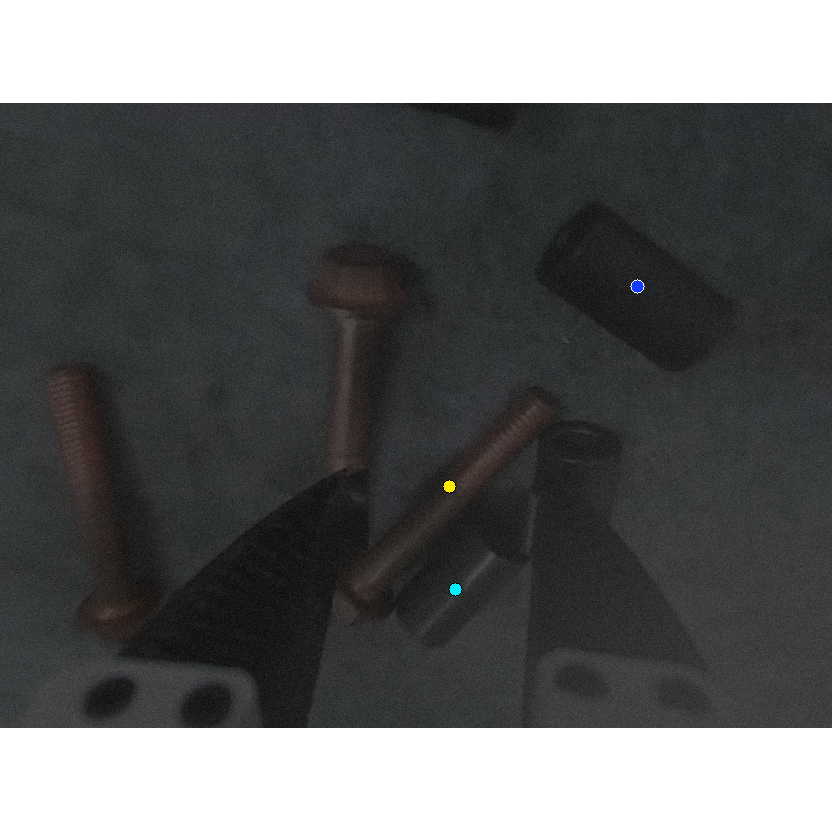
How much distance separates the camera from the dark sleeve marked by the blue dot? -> 0.109 meters
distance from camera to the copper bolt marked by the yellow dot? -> 0.140 meters
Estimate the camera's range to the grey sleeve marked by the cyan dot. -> 0.144 meters
